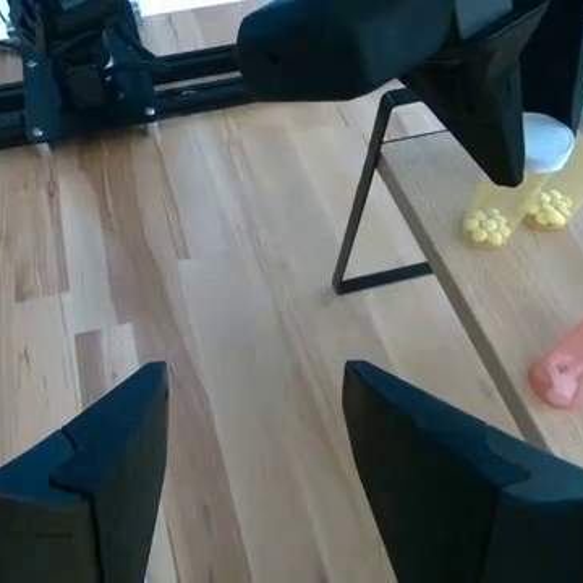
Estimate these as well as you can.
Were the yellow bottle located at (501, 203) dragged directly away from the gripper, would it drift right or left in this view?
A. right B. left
A.
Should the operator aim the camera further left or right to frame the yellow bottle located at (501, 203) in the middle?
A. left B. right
B.
